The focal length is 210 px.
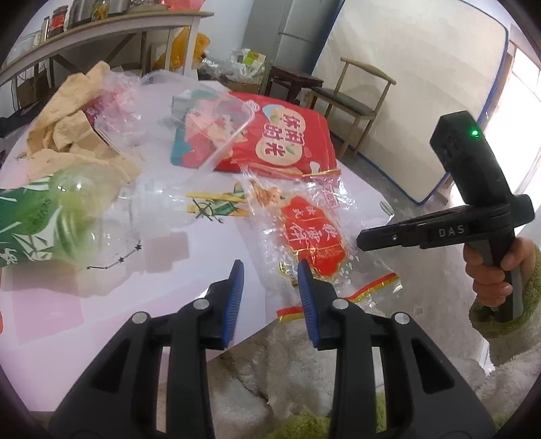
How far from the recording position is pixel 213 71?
1.349 metres

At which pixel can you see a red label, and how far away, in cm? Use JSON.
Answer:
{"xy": [304, 230], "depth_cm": 18.4}

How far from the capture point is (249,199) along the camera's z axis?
0.641ft

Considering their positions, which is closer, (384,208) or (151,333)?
(151,333)

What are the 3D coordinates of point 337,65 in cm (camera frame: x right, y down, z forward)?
(57.4, -133.9, 143.4)

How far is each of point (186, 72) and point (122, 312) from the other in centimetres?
89.1

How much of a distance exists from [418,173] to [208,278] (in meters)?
1.638

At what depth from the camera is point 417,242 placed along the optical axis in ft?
0.462

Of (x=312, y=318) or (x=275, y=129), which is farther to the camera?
(x=275, y=129)

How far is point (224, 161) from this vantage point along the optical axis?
219mm

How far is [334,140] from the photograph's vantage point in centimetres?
164.0

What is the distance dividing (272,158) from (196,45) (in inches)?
70.87

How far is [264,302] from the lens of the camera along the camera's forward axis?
139mm

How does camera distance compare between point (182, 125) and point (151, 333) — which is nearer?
point (151, 333)

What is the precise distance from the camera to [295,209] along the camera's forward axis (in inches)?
7.71

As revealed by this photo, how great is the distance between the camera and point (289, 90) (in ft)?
4.248

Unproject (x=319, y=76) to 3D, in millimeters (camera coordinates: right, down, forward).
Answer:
(443, -1312, 1610)

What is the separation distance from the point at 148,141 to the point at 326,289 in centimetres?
27.3
